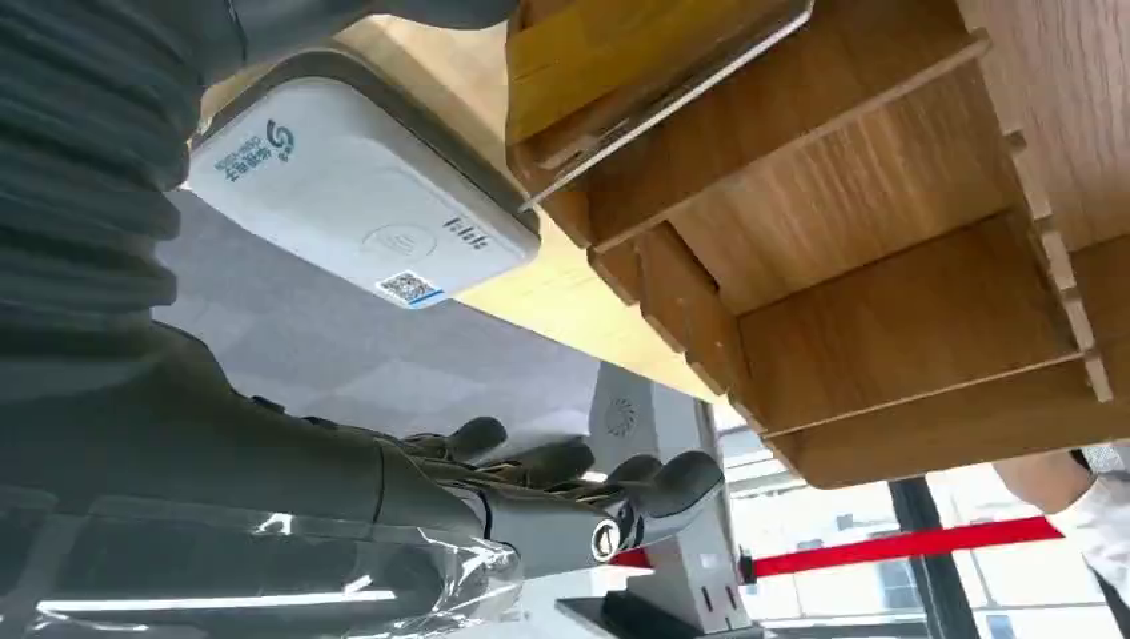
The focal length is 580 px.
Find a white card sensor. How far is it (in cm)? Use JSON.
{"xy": [360, 200], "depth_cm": 22.3}
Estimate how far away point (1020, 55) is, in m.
0.15
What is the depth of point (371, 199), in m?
0.22
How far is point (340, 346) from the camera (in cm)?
201.9
